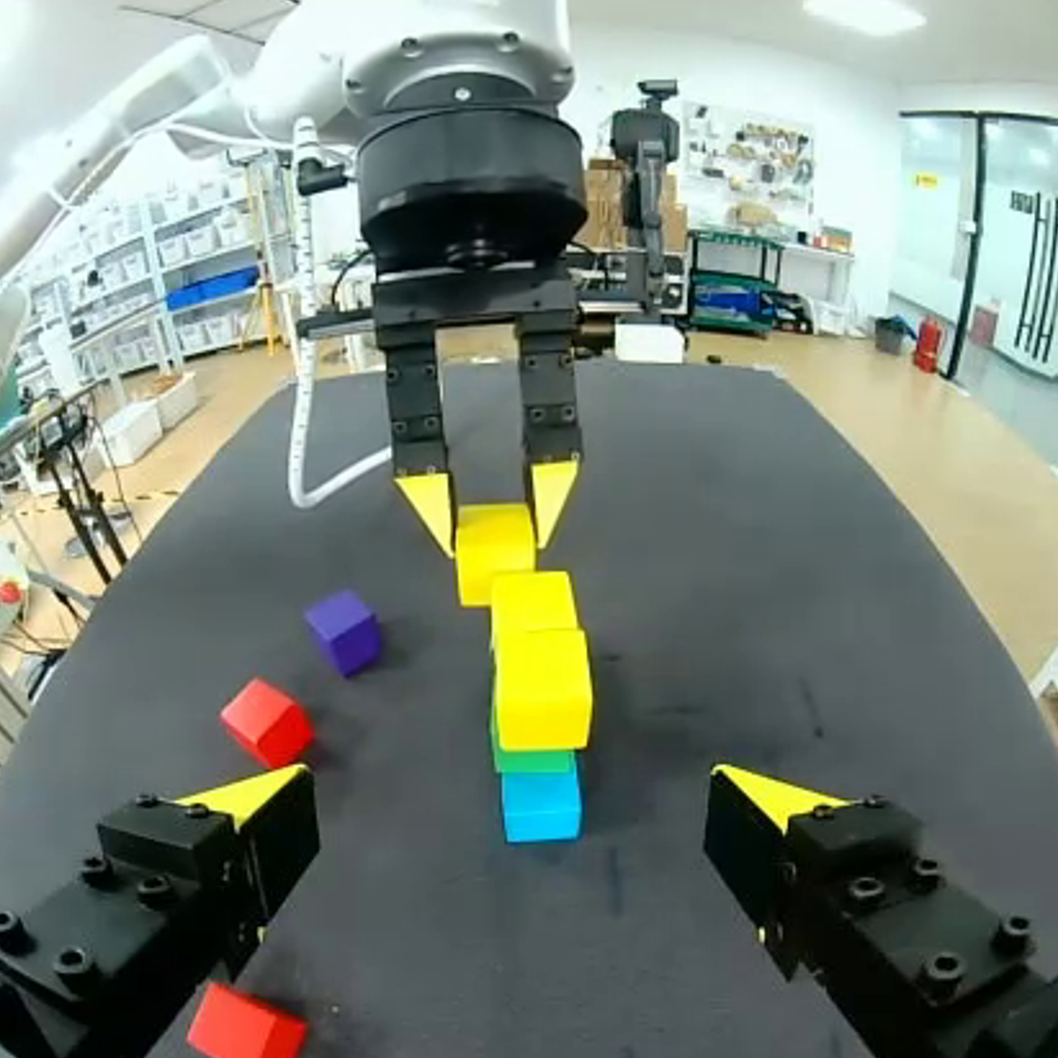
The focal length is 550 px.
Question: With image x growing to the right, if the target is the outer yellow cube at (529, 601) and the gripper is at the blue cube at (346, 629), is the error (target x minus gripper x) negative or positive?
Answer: positive

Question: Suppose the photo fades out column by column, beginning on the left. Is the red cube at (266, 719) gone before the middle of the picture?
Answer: yes

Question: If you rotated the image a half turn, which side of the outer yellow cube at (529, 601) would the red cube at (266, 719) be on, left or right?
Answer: right

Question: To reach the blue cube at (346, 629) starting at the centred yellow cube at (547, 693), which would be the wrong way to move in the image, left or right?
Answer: right

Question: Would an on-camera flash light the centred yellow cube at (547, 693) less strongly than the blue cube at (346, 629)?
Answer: no

